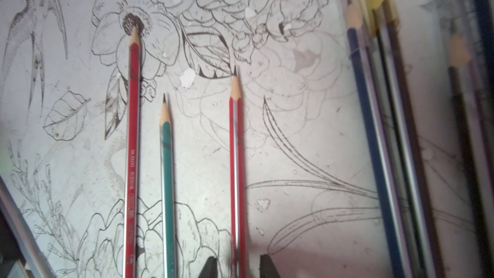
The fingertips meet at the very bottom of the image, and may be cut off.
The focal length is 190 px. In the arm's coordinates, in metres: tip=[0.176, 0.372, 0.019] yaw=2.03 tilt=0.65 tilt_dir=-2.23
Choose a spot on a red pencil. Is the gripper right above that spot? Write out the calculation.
Red pencil: at (133, 109)
Going straight down, the gripper lands at: (242, 263)
Gap right in the image ≈ -0.076 m
Gap up in the image ≈ 0.086 m
Image right, in the arm's axes = (cos(yaw), sin(yaw)) = (cos(2.03), sin(2.03)) = (-0.443, 0.896)
Image up, in the arm's axes = (-sin(yaw), cos(yaw)) = (-0.896, -0.443)
Move = gap right * image right + gap up * image up = -0.076 * (-0.443, 0.896) + 0.086 * (-0.896, -0.443) = (-0.043, -0.106) m
Target = tip + move = (0.176, 0.372) + (-0.043, -0.106) = (0.133, 0.266) m
Distance to move = sqrt((-0.043)^2 + (-0.106)^2) = 0.114 m
Lined up (within 0.02 m)? 0.114 >= 0.02, so no
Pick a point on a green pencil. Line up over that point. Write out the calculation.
Green pencil: at (167, 145)
Going straight down, the gripper lands at: (242, 263)
Gap right in the image ≈ -0.048 m
Gap up in the image ≈ 0.062 m
Image right, in the arm's axes = (cos(yaw), sin(yaw)) = (cos(2.03), sin(2.03)) = (-0.443, 0.896)
Image up, in the arm's axes = (-sin(yaw), cos(yaw)) = (-0.896, -0.443)
Move = gap right * image right + gap up * image up = -0.048 * (-0.443, 0.896) + 0.062 * (-0.896, -0.443) = (-0.034, -0.070) m
Target = tip + move = (0.176, 0.372) + (-0.034, -0.070) = (0.142, 0.302) m
Distance to move = sqrt((-0.034)^2 + (-0.070)^2) = 0.078 m
Lined up before moving (within 0.02 m)? 0.078 >= 0.02, so no
